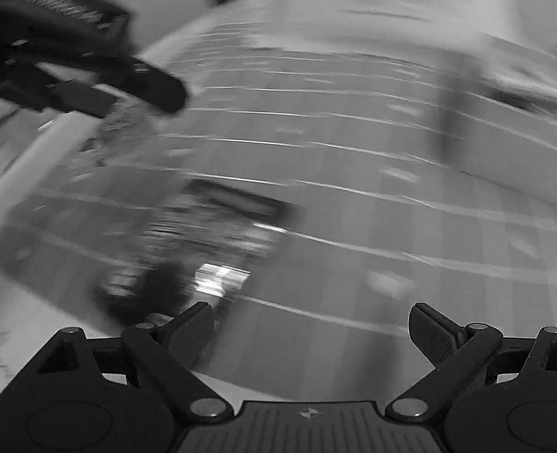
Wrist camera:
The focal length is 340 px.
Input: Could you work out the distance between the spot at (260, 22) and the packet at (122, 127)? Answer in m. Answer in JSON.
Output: {"estimate_m": 0.53}
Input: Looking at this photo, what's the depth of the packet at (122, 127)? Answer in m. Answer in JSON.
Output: {"estimate_m": 0.16}
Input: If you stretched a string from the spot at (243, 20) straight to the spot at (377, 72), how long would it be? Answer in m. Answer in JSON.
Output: {"estimate_m": 0.37}
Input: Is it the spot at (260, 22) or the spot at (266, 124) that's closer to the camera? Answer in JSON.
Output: {"estimate": "spot at (266, 124)"}
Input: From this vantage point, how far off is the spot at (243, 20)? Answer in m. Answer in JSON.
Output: {"estimate_m": 0.59}
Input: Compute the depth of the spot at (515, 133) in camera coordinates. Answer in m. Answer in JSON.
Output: {"estimate_m": 0.19}
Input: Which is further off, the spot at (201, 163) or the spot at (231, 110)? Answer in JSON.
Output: {"estimate": "spot at (231, 110)"}
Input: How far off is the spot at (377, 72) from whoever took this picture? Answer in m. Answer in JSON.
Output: {"estimate_m": 0.36}
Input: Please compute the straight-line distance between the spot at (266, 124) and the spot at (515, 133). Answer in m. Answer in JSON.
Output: {"estimate_m": 0.22}
